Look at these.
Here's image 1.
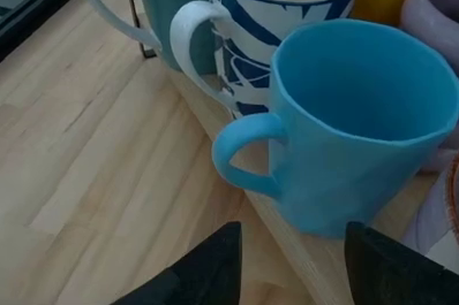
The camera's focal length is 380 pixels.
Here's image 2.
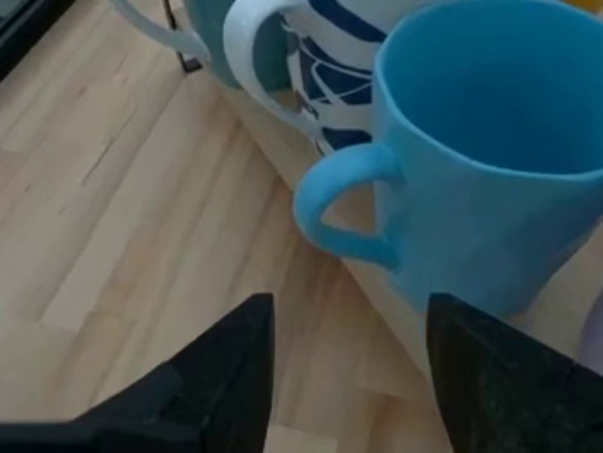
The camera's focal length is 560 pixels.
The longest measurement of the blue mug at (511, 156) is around 117 mm.
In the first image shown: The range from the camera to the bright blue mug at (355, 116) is 224 mm.
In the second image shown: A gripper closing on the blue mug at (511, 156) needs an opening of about 76 mm.
